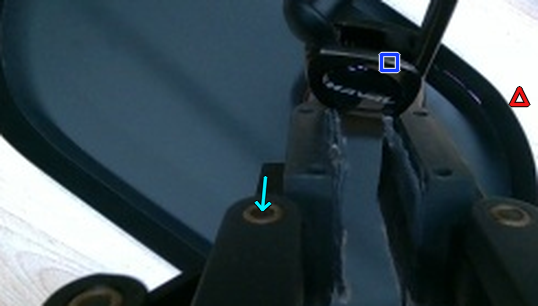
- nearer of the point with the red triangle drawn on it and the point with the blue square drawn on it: the point with the blue square drawn on it
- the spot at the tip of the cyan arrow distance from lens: 76 mm
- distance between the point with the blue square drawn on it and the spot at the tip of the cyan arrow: 38 mm
